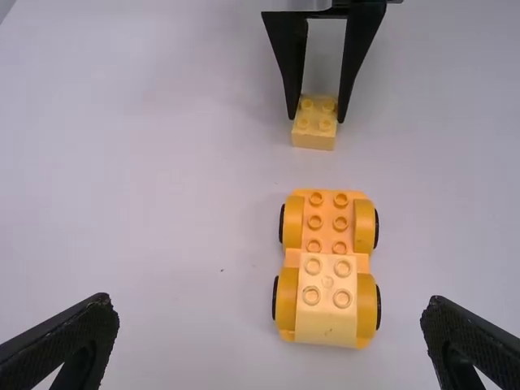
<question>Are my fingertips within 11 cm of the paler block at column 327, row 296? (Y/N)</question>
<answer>Y</answer>
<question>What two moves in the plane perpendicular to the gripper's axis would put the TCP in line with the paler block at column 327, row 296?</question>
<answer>3.1 cm to the right, 4.7 cm down</answer>
